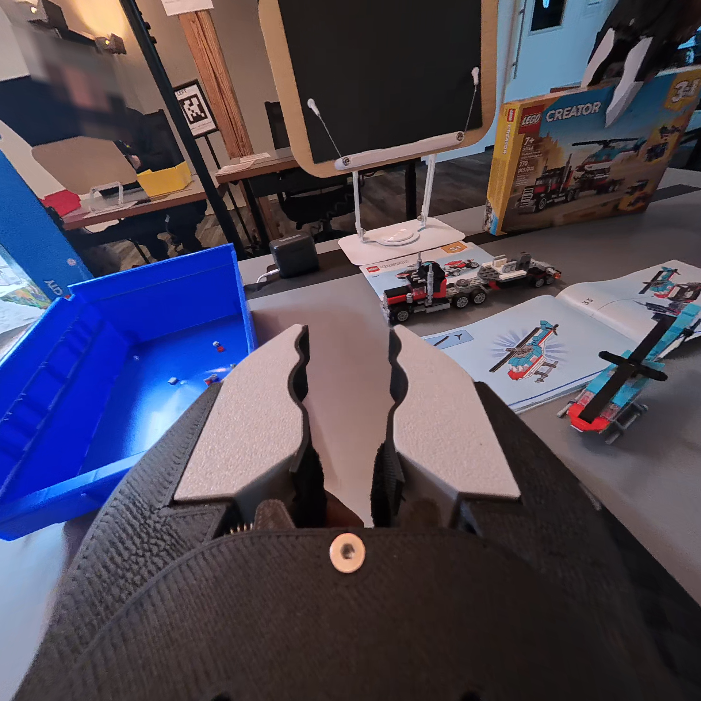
Q: Can you measure the trailer seen at [428, 292] to the lego box seen at [576, 163]?
A: ~14.6 in
Q: I need the actual distance from the open instruction booklet seen at [531, 352] to the grey table seen at [341, 303], not the on-screen one.
A: ~10.2 in
Q: What's the distance from my viewpoint to the white stand seen at [398, 154]?
A: ~18.7 in
Q: Next: the blue bin seen at [159, 288] or the black cube seen at [294, 254], which is closer to the camera?
A: the blue bin
Q: Distance of the spot at [552, 263] relative to the black cube seen at [294, 254]?
A: ~16.4 in
Q: Which object lies further away from the lens, the spot at [310, 32] or the open instruction booklet seen at [531, 352]?
A: the spot at [310, 32]
Q: For this image, is the trailer seen at [428, 292] less than 9 in away from the camera?
A: nope
Q: Depth estimate for the lego box seen at [576, 163], please.
A: ~18.7 in
